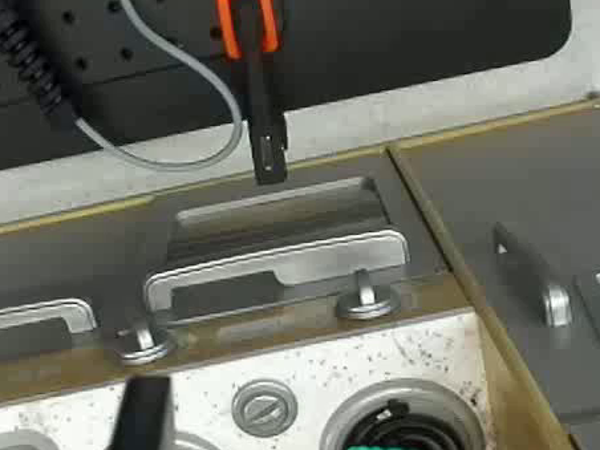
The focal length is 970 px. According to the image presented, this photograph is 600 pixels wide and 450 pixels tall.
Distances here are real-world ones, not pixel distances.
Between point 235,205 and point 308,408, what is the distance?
427mm

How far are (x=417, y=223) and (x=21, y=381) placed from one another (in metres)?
0.41

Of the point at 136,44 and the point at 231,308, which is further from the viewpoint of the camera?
the point at 231,308

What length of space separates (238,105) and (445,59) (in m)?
0.12

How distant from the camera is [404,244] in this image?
880mm

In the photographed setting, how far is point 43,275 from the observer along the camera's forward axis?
3.478 ft

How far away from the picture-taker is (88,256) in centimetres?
108.9

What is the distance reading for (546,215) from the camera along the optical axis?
91.9 cm

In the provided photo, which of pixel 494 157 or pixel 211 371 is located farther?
pixel 494 157

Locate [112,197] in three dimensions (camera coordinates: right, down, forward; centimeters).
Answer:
(-25.7, -3.7, 132.7)

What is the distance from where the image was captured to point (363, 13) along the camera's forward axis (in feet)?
1.77

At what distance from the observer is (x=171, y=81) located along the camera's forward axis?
1.797 ft

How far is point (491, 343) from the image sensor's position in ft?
2.36

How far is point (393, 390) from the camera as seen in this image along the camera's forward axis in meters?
0.78

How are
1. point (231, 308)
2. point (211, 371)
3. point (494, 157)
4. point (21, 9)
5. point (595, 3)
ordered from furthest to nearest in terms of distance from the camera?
point (595, 3) → point (494, 157) → point (231, 308) → point (211, 371) → point (21, 9)

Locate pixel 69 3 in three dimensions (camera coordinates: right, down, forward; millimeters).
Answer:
(-123, -117, 525)

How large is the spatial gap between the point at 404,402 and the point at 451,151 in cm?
49.0
